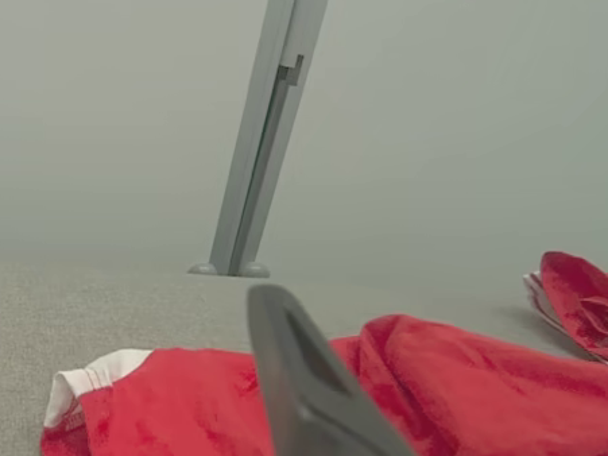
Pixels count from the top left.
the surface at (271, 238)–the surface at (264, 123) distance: 152 mm
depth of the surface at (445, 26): 831 mm
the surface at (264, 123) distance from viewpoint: 795 mm
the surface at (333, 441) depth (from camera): 77 mm
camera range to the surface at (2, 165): 672 mm
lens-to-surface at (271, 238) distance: 866 mm
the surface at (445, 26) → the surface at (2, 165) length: 528 mm
